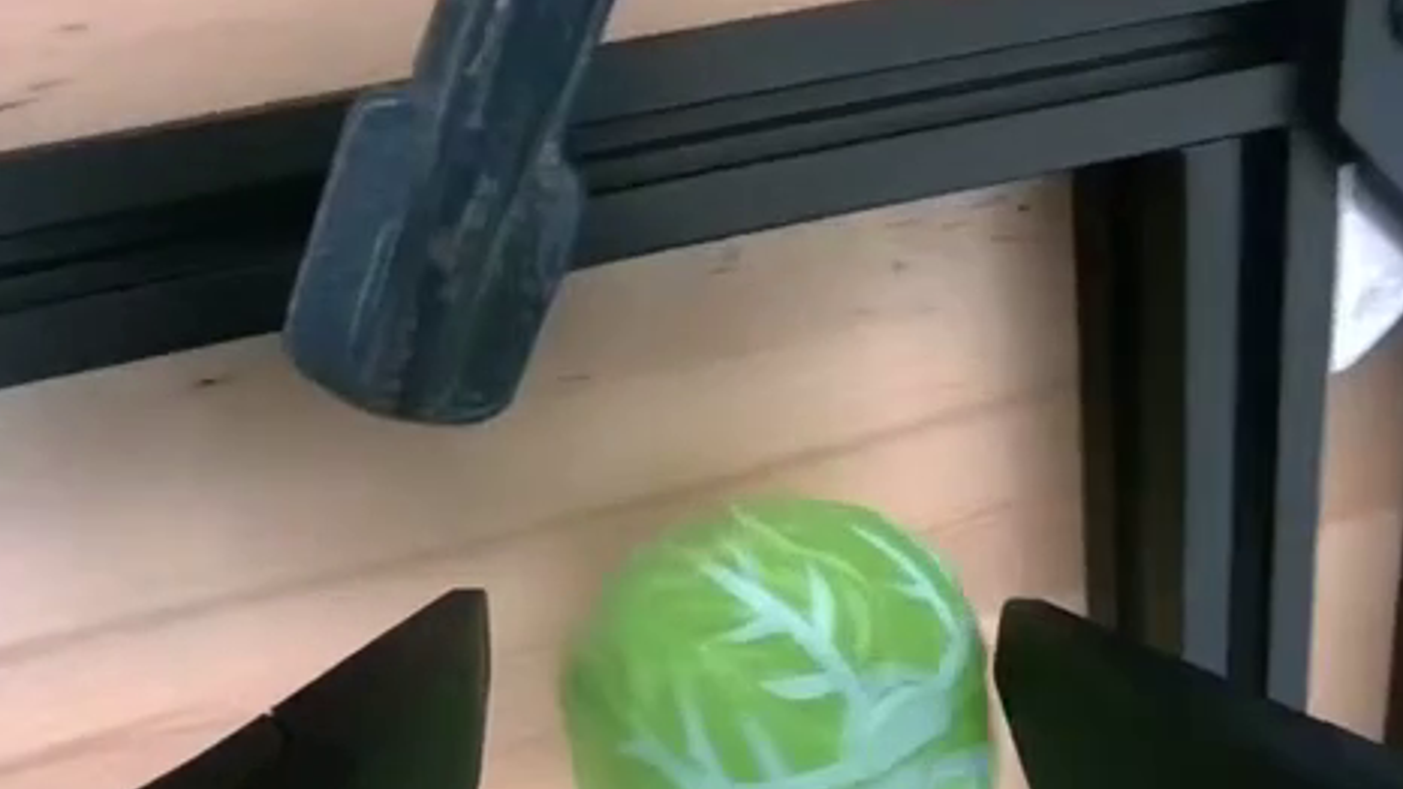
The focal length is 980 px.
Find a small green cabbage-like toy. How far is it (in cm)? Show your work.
Position in the image: (775, 676)
Edges: (577, 769), (986, 701)
Span in the image = sqrt((986 - 577)^2 + (769 - 701)^2) = 415 px
Actual span ≈ 4.5 cm
Distance = focal length * actual span / span in the image = 980 * 4.5 / 415 = 10.6 cm
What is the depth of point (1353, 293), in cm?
12.3
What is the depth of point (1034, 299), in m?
0.14
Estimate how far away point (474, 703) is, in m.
0.10
